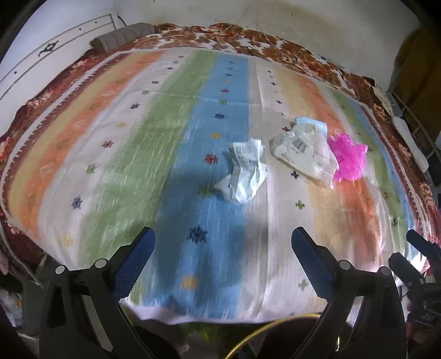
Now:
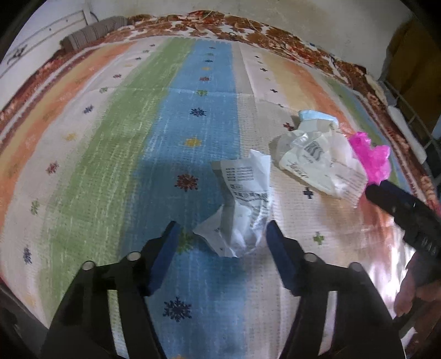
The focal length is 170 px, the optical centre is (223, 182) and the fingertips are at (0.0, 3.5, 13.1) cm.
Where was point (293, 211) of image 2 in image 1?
[282, 184]
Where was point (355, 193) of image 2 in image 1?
[328, 175]
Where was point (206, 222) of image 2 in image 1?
[222, 181]
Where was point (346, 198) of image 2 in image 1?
[322, 179]
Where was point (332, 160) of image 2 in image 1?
[314, 152]
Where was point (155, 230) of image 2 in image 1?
[188, 186]
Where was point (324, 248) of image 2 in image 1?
[304, 212]
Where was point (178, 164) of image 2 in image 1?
[206, 148]
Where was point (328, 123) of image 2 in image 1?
[312, 126]
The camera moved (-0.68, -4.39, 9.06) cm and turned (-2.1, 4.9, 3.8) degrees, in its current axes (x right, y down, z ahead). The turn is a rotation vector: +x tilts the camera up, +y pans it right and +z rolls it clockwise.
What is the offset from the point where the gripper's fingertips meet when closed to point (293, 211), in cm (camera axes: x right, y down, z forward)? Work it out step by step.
Same point in image 1: (282, 184)
Lens distortion: small
Without the rotation = (282, 184) rotated by (2.1, -4.9, -3.8) degrees = (266, 174)
Parallax in y = 174 − 211 = -37 px
Pixels from centre = 174 − 182 = -8 px
Depth = (focal length × move down − pixels from centre × move ahead) ÷ parallax = (170 × (-4.39) − (-8) × 9.06) ÷ (-37) = (-746.3 − (-72.48)) ÷ (-37) = -673.82 ÷ (-37) = 18.2 cm
Right of the camera ≈ 8.2 cm
Down from the camera ≈ 3.4 cm
Offset = (right, down, depth) − fingertips = (8.2, 3.4, 18.2) − (0.0, 3.5, 13.1) = (8.2, -0.1, 5.1) cm
Between the fingers? no
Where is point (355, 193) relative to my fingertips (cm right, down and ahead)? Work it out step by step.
Same point in image 1: (328, 175)
Lens distortion: too large to triangulate
Depth ≈ 15.2 cm
Right of the camera ≈ 15.3 cm
Down from the camera ≈ 1.3 cm
Offset = (right, down, depth) − fingertips = (15.3, 1.3, 15.2) − (0.0, 3.5, 13.1) = (15.3, -2.2, 2.1) cm
Between the fingers? no
